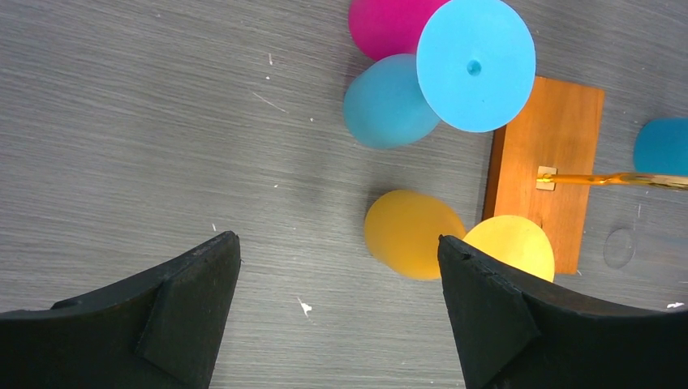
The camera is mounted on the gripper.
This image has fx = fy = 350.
Estimate depth: the point at (324, 92). In millimetres, please. Leave out the unit. Answer: 340
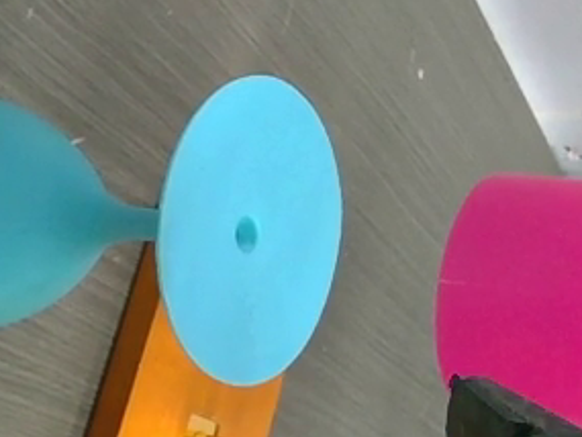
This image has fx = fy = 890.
Estimate depth: the point at (92, 317). In millimetres, please. Leave out the unit. Answer: 393
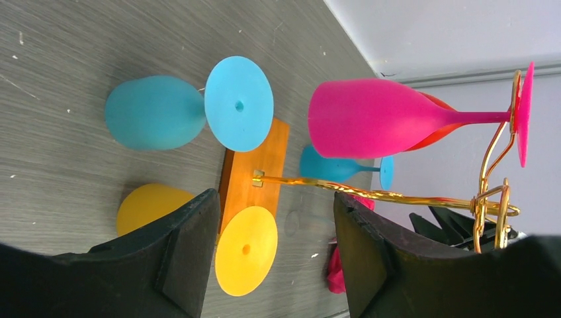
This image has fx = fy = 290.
Estimate depth: the point at (119, 26). In millimetres, please. Leave out the unit. Answer: 304
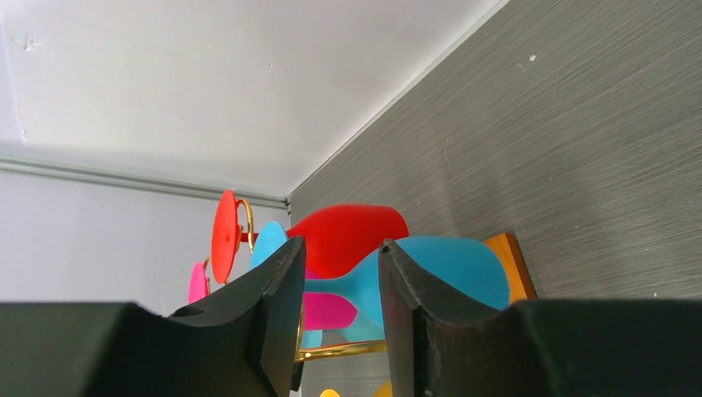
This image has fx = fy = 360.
Estimate depth: the point at (90, 135). In millimetres, please. Leave out the unit. Answer: 709
